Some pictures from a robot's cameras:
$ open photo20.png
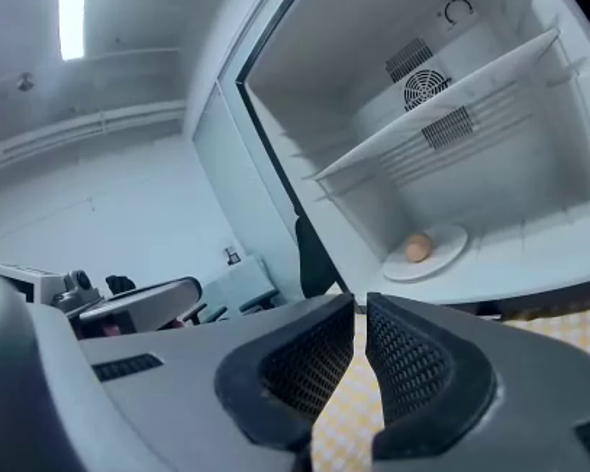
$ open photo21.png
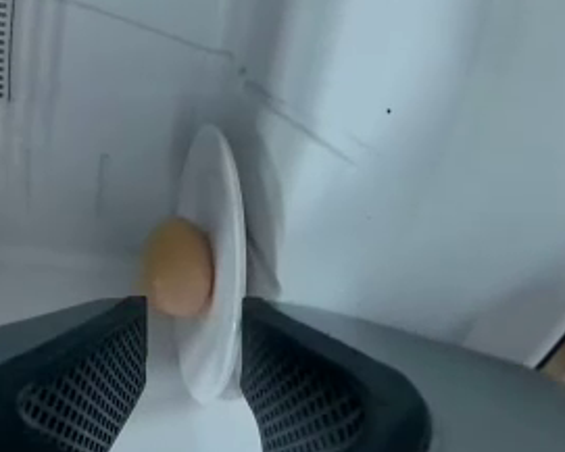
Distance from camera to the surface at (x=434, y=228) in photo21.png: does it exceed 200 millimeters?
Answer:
nope
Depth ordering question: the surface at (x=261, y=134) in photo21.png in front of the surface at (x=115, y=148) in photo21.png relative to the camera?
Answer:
yep
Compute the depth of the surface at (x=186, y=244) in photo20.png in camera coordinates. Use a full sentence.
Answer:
The surface at (x=186, y=244) in photo20.png has a depth from the camera of 2543 millimeters.
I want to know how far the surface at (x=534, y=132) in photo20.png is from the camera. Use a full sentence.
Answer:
The distance from the camera to the surface at (x=534, y=132) in photo20.png comes out to 174 millimeters.
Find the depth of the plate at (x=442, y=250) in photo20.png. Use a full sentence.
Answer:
The scene depth at the plate at (x=442, y=250) in photo20.png is 296 millimeters.
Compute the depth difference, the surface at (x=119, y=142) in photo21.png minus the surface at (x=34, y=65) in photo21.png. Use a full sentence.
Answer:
Taking the surface at (x=34, y=65) in photo21.png as the reference, the surface at (x=119, y=142) in photo21.png is farther away by 54 millimeters.
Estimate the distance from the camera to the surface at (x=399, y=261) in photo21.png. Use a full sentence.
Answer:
The distance from the camera to the surface at (x=399, y=261) in photo21.png is 84 millimeters.
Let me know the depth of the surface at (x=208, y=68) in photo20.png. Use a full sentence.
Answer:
From where the picture was taken, the surface at (x=208, y=68) in photo20.png is about 1732 millimeters away.
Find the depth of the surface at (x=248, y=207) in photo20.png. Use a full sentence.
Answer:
In camera coordinates, the surface at (x=248, y=207) in photo20.png has a depth of 2175 millimeters.
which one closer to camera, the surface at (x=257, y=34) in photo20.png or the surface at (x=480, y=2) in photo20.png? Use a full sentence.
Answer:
Out of the surface at (x=257, y=34) in photo20.png and the surface at (x=480, y=2) in photo20.png, closest to the camera is the surface at (x=480, y=2) in photo20.png.
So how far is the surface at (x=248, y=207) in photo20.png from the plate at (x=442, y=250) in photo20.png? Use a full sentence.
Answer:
The segment joining the surface at (x=248, y=207) in photo20.png and the plate at (x=442, y=250) in photo20.png has a length of 2020 millimeters.
